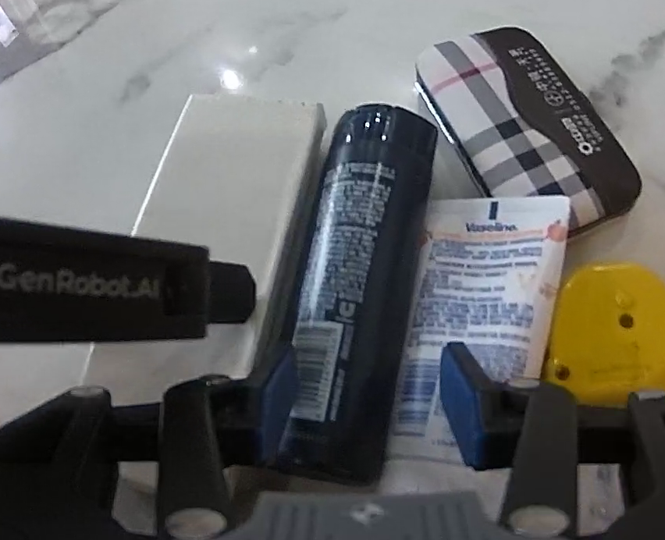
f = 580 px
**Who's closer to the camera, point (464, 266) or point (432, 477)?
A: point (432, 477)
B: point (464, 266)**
A

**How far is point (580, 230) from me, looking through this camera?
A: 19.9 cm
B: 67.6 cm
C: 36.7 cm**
A

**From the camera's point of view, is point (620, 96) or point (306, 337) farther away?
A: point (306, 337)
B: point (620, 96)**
B

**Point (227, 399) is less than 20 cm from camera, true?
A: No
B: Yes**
B

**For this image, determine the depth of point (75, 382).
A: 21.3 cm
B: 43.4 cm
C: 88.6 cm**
A

